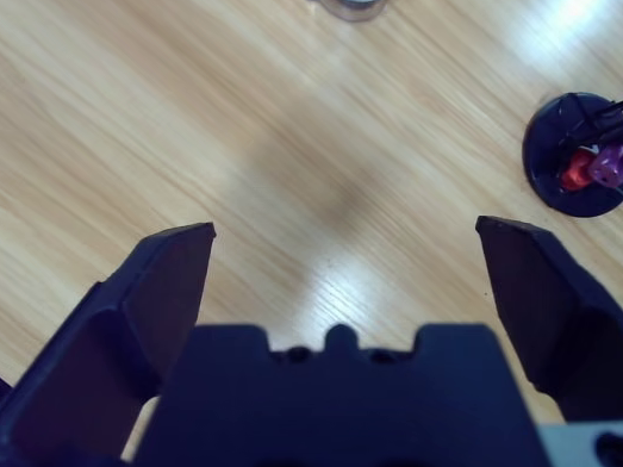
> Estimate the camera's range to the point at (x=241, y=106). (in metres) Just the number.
0.296
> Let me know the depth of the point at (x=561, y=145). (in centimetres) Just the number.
29.1
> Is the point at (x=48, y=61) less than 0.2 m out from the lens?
Nope
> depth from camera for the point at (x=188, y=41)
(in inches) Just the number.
11.7
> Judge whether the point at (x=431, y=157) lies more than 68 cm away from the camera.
Nope
